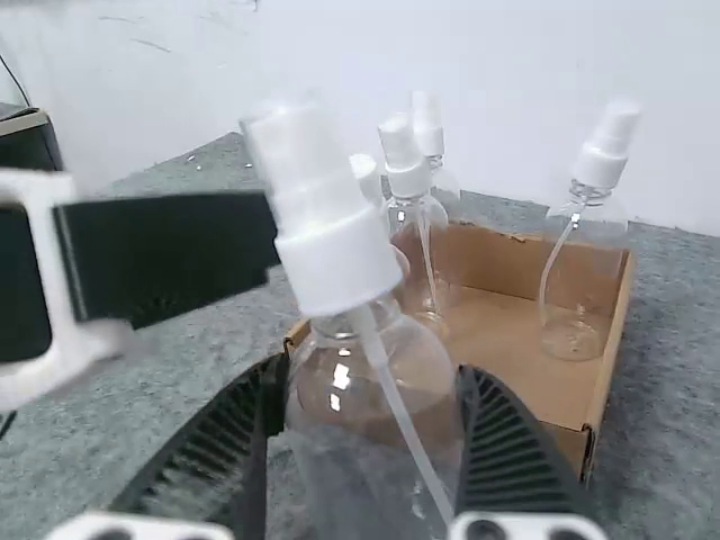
Is pixel 624,449 in excess of 20 centimetres from the lens? Write 1 for yes and 0 for no. 1
Is pixel 225,415 in excess of 7.3 centimetres from the lens? Write 1 for yes and 0 for no. 1
Is pixel 573,192 in excess of 50 centimetres from the lens? Write 1 for yes and 0 for no. 0
